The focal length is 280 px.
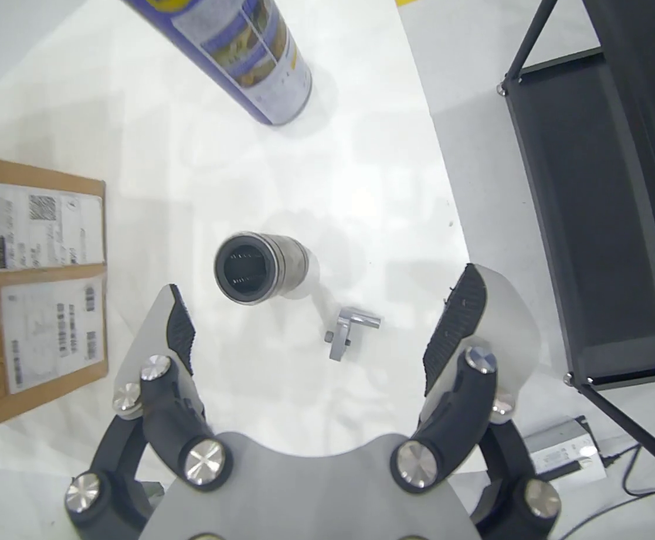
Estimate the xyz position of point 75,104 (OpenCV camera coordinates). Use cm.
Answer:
(-30.5, -20.1, 31.1)

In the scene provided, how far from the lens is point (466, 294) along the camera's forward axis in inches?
3.74

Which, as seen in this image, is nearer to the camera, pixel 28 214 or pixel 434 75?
pixel 28 214

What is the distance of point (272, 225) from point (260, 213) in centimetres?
1.8

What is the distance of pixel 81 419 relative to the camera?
1.134 feet

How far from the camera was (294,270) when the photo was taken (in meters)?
0.22

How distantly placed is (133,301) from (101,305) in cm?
4.3

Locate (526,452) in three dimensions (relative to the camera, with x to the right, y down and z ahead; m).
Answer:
(0.053, 0.049, 0.070)

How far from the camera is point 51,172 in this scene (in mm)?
253

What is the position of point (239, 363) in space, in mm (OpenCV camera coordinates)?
(-90, 94, 279)

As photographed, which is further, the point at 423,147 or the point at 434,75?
the point at 434,75

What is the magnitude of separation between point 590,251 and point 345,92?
0.72m

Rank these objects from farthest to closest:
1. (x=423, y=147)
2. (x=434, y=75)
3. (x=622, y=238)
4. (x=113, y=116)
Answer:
1. (x=434, y=75)
2. (x=622, y=238)
3. (x=113, y=116)
4. (x=423, y=147)

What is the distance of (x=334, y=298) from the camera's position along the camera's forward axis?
24.9cm

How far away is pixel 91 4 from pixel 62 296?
0.35 meters

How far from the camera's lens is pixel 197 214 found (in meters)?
0.28

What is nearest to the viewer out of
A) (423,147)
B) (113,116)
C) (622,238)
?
(423,147)

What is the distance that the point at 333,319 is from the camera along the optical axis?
251 mm

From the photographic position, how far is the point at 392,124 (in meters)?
0.23

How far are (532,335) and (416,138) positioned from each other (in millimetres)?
191

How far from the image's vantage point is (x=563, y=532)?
703mm

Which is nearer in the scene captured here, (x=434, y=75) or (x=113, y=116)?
(x=113, y=116)

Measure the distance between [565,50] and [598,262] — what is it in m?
0.57
